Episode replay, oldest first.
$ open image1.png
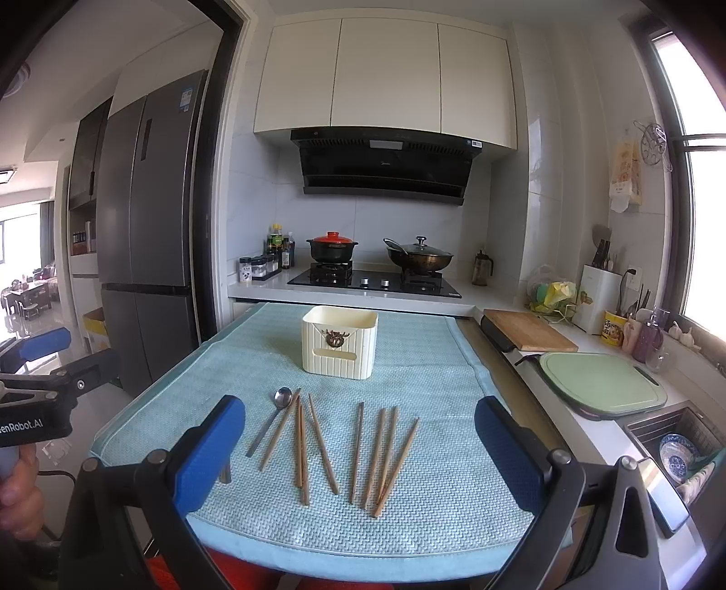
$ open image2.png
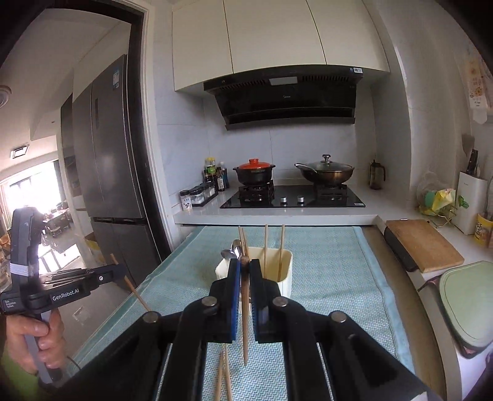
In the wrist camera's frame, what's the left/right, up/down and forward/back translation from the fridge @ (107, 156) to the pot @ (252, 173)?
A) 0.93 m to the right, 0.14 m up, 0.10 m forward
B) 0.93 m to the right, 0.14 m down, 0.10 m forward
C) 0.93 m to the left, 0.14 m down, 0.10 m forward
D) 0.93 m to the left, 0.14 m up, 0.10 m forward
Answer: B
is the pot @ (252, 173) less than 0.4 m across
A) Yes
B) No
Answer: A
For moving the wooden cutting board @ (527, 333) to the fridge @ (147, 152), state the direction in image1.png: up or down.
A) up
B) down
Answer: A
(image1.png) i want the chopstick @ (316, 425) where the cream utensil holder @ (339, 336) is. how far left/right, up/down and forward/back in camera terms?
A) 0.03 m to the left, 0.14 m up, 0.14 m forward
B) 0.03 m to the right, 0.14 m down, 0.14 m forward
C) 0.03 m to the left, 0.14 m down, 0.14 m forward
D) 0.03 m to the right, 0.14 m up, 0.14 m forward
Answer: D
